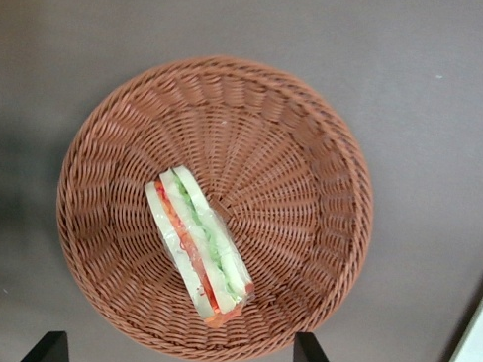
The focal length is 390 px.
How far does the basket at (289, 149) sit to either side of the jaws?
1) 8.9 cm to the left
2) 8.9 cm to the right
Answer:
2)
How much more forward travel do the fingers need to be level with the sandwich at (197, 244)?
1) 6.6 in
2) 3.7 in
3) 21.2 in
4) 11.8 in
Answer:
1)
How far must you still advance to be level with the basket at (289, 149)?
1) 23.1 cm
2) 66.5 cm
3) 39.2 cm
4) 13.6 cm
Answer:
1)
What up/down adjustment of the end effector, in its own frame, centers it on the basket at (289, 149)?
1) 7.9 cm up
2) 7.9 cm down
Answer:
1)
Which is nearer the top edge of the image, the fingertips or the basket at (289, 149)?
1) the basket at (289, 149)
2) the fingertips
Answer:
1)
